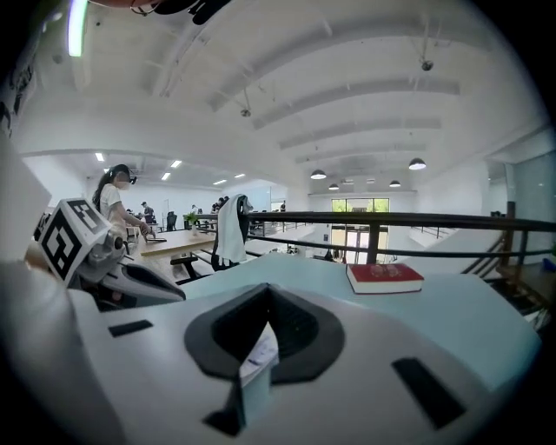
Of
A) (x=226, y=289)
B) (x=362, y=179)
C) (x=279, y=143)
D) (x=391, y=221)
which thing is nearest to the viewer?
(x=226, y=289)

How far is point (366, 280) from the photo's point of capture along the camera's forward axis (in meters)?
0.363

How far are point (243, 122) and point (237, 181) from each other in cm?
288.8

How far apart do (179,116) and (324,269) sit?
156.72 inches

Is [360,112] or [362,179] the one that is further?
[362,179]

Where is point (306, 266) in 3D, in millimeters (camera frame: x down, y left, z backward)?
(231, -175, -639)

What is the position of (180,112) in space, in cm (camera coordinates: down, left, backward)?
(-254.1, 213.7, -215.3)

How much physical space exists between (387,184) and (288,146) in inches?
185.15

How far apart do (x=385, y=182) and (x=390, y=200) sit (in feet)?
2.739

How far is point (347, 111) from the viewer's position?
8.527ft

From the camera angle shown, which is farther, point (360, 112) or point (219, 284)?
point (360, 112)

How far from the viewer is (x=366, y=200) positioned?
5.372m

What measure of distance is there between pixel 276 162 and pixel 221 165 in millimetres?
2239

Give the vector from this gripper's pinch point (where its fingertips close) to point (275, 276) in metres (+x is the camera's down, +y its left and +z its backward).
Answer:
(0.187, -0.024, -0.434)

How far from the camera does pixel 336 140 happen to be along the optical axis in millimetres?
3812

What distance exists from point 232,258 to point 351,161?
606.5 cm

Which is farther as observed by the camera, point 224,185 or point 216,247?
point 224,185

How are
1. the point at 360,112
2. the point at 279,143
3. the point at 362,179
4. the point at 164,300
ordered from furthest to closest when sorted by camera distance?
1. the point at 362,179
2. the point at 279,143
3. the point at 360,112
4. the point at 164,300

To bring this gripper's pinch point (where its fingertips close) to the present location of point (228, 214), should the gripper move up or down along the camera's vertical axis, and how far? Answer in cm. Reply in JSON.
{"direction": "up", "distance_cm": 10.5}

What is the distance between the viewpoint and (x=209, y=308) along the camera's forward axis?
0.063m

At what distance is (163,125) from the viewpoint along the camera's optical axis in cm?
202.9

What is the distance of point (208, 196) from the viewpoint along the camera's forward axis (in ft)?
19.014

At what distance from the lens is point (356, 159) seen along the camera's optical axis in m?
4.601

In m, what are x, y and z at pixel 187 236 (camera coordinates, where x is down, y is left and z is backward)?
(0.186, 1.009, -1.406)

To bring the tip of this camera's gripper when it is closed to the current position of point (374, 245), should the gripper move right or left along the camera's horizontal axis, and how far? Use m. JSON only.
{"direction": "right", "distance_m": 0.637}

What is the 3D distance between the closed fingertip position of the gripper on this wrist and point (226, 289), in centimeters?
41.7

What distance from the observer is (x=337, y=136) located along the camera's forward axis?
11.371 feet
